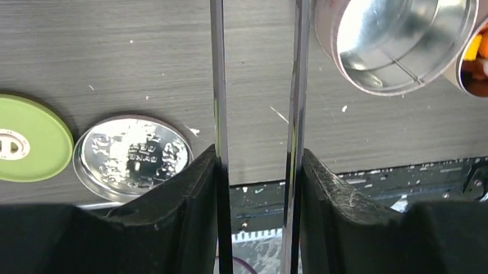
Along where the gripper points, the separation between its tips and the round tin lid seen at (x=128, y=154) is 13cm.
Seen from the wrist camera, the round tin lid seen at (x=128, y=154) is offset from the fingertips by 16cm to the left.
